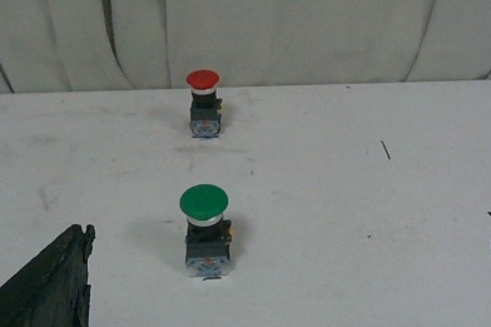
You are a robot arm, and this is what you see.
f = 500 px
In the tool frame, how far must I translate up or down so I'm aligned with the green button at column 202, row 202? You'd move 18.4 centimeters down.
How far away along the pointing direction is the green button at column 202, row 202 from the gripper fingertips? 22.7 centimeters ahead.
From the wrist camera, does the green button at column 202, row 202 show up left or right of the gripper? From what I can see, left.
